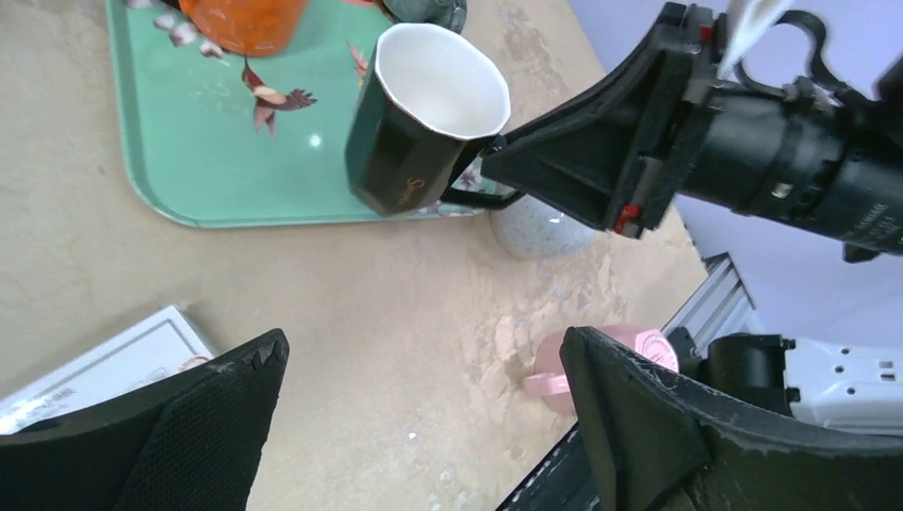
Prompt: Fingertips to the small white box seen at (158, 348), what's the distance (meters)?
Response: 0.199

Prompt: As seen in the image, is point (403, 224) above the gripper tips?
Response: yes

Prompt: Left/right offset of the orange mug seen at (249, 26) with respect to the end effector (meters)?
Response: 0.147 to the left

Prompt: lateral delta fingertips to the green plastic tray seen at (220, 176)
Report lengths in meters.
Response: 0.166 to the left

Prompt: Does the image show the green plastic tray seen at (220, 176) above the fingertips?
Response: yes

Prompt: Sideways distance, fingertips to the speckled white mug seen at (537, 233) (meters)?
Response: 0.080 to the right

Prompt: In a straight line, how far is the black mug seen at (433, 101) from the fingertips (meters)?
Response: 0.184

